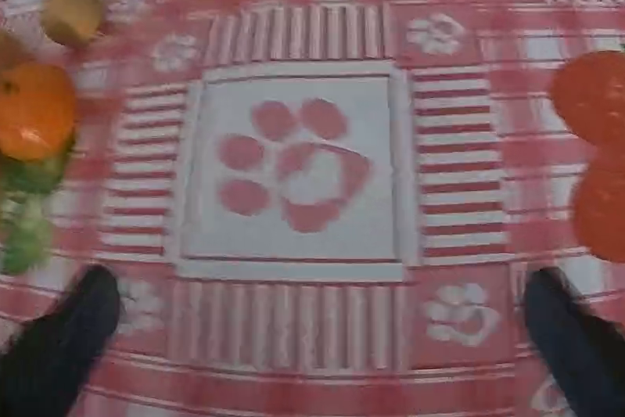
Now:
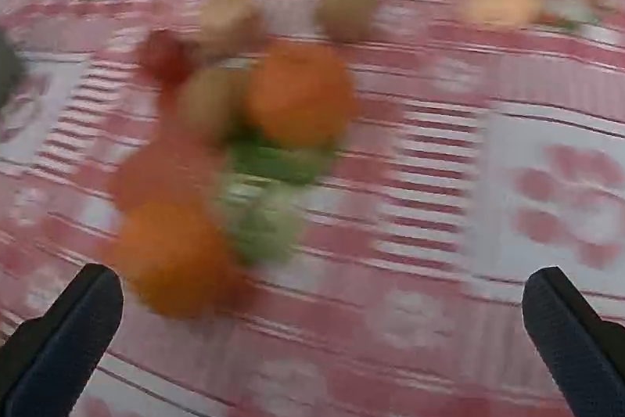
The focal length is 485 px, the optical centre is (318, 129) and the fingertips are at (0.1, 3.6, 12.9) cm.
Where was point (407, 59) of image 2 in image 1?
[133, 47]
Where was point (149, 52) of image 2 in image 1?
out of view
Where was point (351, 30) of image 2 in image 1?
[79, 34]
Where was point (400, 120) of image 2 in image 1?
[123, 110]
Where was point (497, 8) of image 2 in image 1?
out of view
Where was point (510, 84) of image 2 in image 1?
[225, 48]
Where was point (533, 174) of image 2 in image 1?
[239, 141]
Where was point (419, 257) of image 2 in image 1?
[135, 244]
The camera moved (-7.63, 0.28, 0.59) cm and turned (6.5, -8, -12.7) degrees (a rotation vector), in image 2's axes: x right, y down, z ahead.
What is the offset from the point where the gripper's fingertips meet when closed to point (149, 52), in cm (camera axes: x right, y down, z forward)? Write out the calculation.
Match in image 1: out of view, so can't triangulate
Depth by eye ≈ 18.9 cm
Right of the camera ≈ -7.0 cm
Down from the camera ≈ -3.2 cm
From the fingertips = (right, down, depth) - fingertips = (-7.0, -3.2, 18.9) - (0.1, 3.6, 12.9) = (-7.1, -6.8, 6.0) cm
Is that point where the fingertips would close? no
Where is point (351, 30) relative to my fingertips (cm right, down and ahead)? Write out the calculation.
Match in image 1: (79, 34)
Lens distortion: too large to triangulate
Depth by eye ≈ 18.6 cm
Right of the camera = (x - centre x) · depth / focal length = (351 - 318) · 18.6 / 485 = 1.3 cm
Down from the camera = (y - centre y) · depth / focal length = (30 - 129) · 18.6 / 485 = -3.8 cm
From the fingertips = (right, down, depth) - fingertips = (1.3, -3.8, 18.6) - (0.1, 3.6, 12.9) = (1.2, -7.4, 5.7) cm
Is that point where the fingertips would close? no
